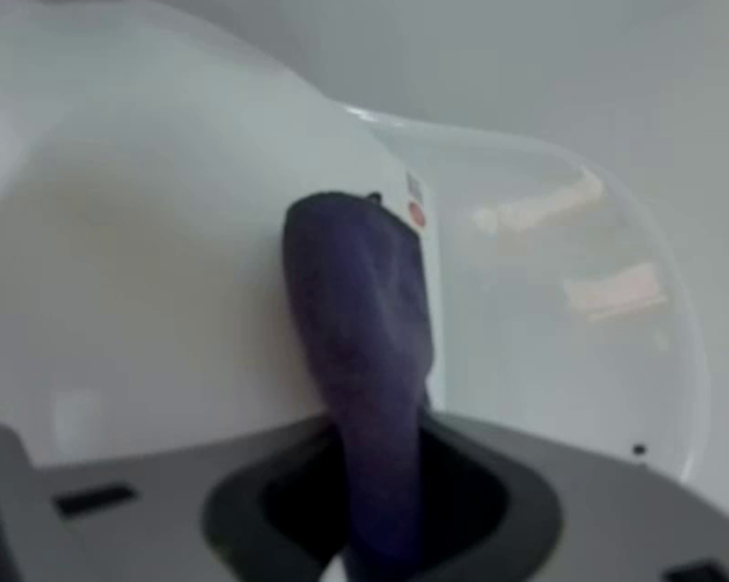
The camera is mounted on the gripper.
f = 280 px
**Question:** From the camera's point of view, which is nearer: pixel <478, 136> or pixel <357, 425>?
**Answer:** Pixel <357, 425>.

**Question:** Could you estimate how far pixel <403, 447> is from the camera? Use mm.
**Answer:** 87 millimeters.

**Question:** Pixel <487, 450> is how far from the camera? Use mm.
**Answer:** 69 millimeters.

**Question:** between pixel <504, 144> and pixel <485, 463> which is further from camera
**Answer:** Pixel <504, 144>.

